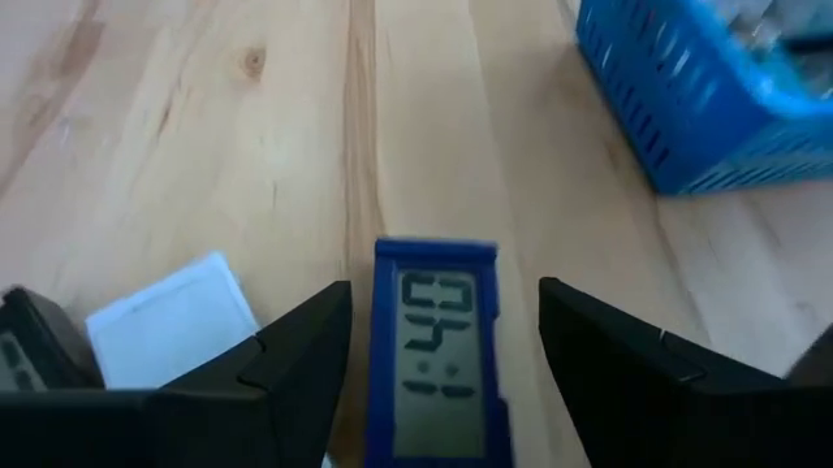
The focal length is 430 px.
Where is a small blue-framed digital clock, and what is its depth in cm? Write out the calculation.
Location: (437, 417)
Endpoints: (371, 352), (494, 354)
Apparent size = sqrt((494 - 371)^2 + (354 - 352)^2) = 123 px
Physical size: about 3.1 cm
Depth = focal length * physical size / apparent size = 430 * 3.1 / 123 = 10.8 cm
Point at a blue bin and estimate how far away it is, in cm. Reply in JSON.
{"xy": [726, 134], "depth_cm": 11.4}
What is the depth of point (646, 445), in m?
0.066
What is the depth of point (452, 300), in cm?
11.4
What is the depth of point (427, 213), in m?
0.140
